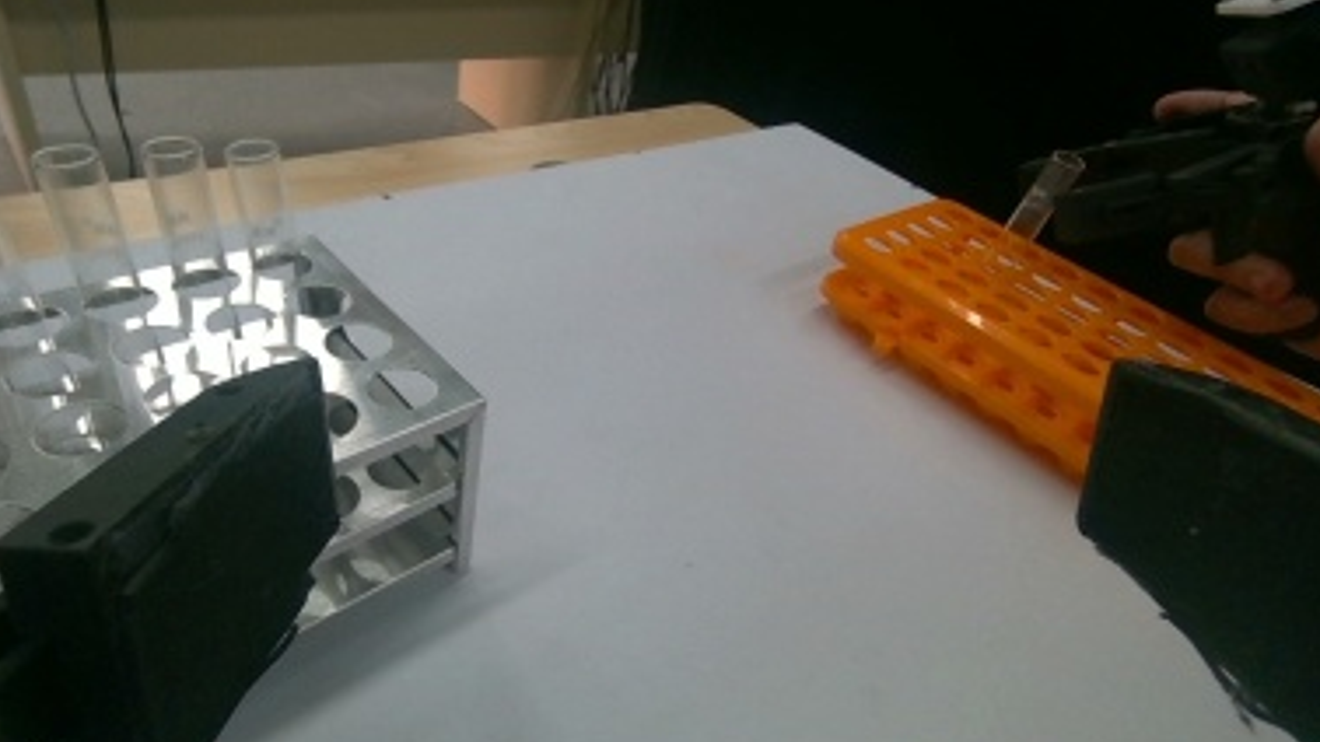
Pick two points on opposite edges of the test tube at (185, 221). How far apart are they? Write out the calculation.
Real span: about 4.3 cm
Opposite edges: (168, 139), (198, 283)
Span in pixels = sqrt((198 - 168)^2 + (283 - 139)^2) = 147 px
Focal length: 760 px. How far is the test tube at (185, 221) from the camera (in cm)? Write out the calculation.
Depth = focal length * real span / span in pixels = 760 * 4.3 / 147 = 22.2 cm
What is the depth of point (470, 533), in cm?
24.5
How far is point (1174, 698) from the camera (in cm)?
26.8
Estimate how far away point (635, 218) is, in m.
0.48
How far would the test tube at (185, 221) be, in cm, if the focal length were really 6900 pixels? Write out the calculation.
Depth = focal length * real span / span in pixels = 6900 * 4.3 / 147 = 201.8 cm
